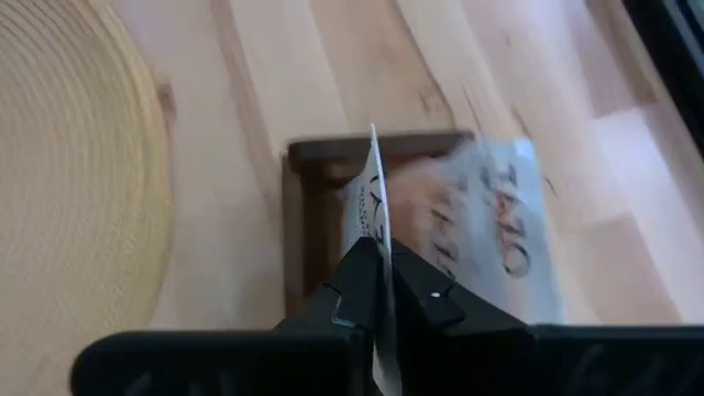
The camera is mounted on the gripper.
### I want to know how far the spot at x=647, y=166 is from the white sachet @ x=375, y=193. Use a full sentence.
Between the spot at x=647, y=166 and the white sachet @ x=375, y=193, the distance is 180 mm.

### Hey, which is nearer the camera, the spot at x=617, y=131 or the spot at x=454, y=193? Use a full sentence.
In the comparison between the spot at x=617, y=131 and the spot at x=454, y=193, the closer to the camera is the spot at x=454, y=193.

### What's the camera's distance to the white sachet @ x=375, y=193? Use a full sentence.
The distance from the camera to the white sachet @ x=375, y=193 is 109 mm.

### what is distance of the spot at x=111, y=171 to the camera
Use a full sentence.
The camera sees the spot at x=111, y=171 at a depth of 187 mm.

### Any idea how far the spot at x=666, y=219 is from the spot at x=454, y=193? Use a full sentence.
The actual distance between the spot at x=666, y=219 and the spot at x=454, y=193 is close to 159 mm.

